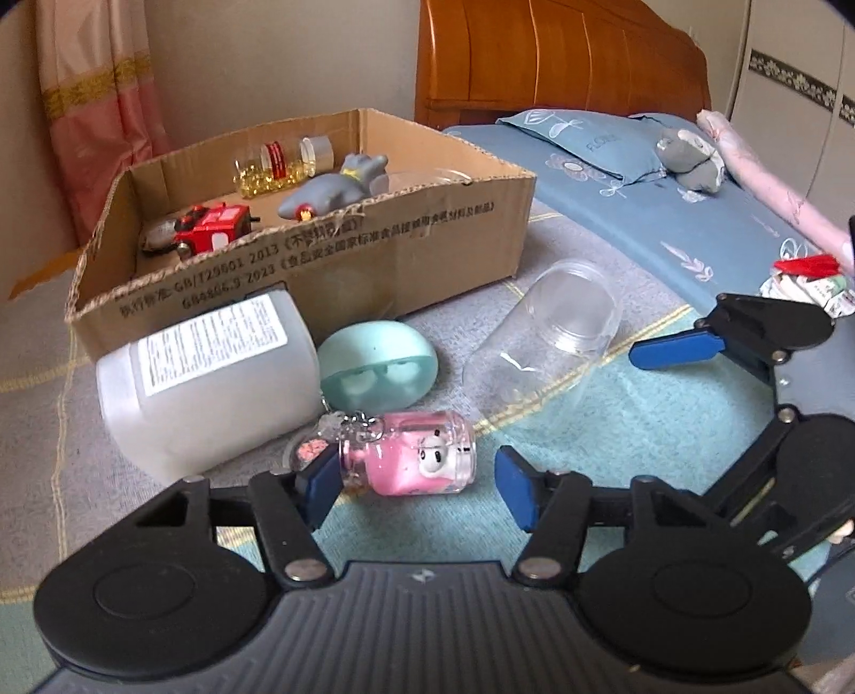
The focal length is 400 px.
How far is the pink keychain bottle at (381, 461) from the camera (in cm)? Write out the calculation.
True size ≈ 3.0 cm
Endpoints: (380, 415), (382, 494)
Size in pixels = √((382 - 380)² + (494 - 415)²) = 79 px
Depth = focal length · true size / size in pixels = 400 · 3.0 / 79 = 15.2 cm
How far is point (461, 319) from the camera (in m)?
0.235
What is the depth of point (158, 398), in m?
0.111
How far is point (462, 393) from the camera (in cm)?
19.8
